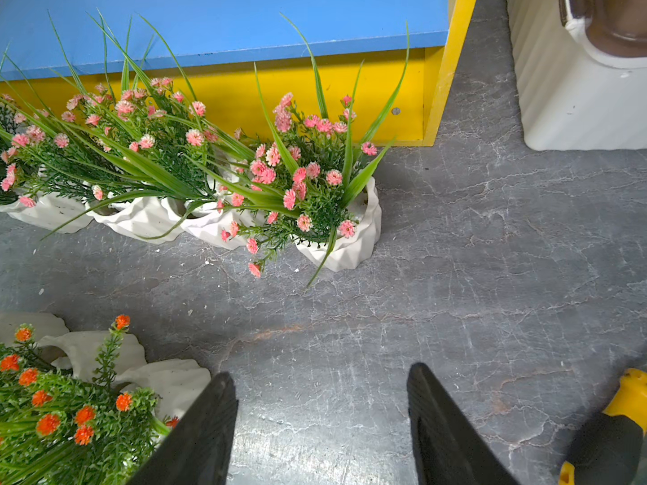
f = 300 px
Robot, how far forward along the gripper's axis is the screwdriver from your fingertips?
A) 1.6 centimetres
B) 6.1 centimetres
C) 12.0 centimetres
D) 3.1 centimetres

B)

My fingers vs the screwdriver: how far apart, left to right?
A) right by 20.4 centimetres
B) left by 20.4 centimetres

A)

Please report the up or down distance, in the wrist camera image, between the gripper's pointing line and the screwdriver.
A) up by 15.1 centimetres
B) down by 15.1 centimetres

B)

